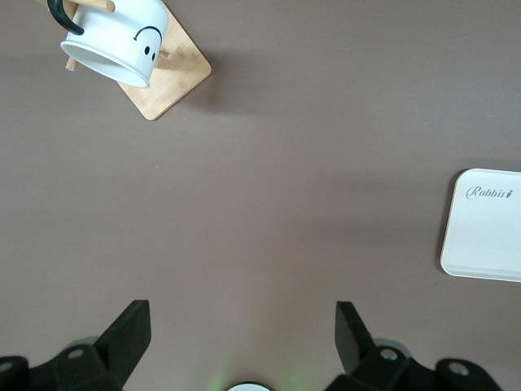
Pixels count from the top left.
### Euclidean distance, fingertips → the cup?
~30.5 cm

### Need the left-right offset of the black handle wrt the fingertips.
left by 17.6 cm

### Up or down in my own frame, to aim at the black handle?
up

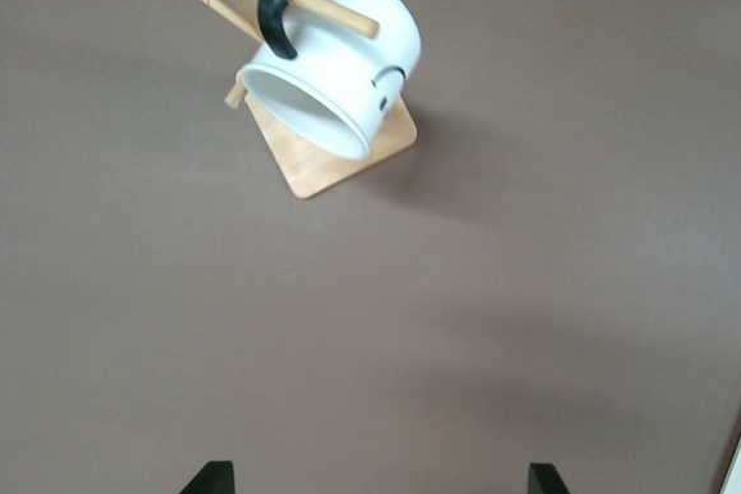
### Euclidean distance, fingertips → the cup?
~22.9 cm

